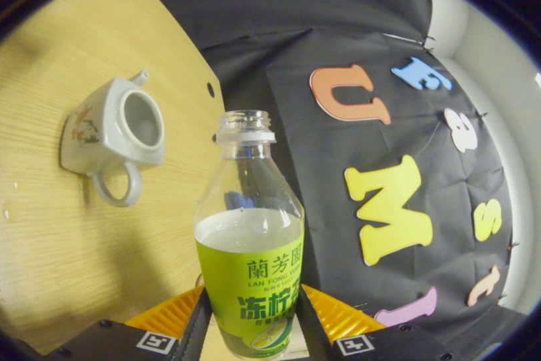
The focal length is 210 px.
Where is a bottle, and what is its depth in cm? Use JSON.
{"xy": [248, 213], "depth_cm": 9.3}
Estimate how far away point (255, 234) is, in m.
0.091
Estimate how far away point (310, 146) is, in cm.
69.1
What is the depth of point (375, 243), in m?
0.626
